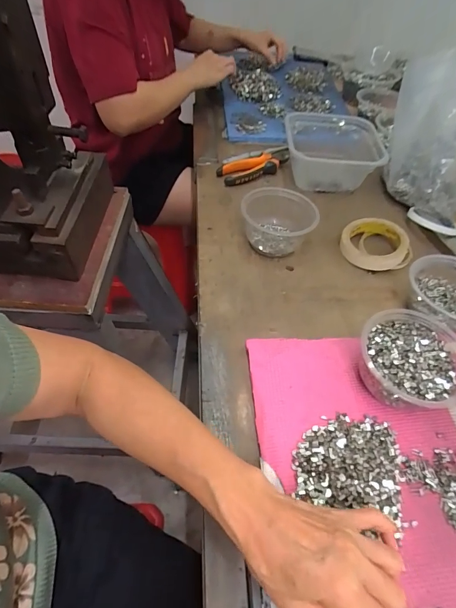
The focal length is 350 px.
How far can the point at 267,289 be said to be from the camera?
50.2cm

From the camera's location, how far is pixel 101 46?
2.103 ft

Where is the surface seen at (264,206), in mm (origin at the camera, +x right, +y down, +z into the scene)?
(58, -154, 558)

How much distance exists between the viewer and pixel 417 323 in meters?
0.405

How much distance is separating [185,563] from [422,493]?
0.334 meters

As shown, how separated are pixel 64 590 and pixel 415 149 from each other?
81.6 centimetres

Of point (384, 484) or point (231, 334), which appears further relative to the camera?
point (231, 334)

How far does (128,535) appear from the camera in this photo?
479mm

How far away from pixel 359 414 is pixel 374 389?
0.033m

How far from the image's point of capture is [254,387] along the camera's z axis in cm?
40.1

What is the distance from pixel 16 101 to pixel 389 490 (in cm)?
59.2

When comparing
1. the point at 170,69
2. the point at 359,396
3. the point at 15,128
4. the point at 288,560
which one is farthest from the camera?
the point at 170,69

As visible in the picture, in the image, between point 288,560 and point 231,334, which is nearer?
point 288,560

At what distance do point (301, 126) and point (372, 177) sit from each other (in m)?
0.179

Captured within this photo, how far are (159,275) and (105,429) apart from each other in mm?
579

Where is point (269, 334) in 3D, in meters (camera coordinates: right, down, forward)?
(0.054, 0.040, 0.462)

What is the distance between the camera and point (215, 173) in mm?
664

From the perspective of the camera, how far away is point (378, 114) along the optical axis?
764 millimetres

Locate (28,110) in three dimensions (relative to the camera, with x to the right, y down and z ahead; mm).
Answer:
(-246, -239, 433)

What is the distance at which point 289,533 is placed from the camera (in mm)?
258

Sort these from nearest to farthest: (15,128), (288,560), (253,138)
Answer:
1. (288,560)
2. (15,128)
3. (253,138)

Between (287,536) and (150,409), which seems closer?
(287,536)

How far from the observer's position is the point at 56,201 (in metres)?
0.506
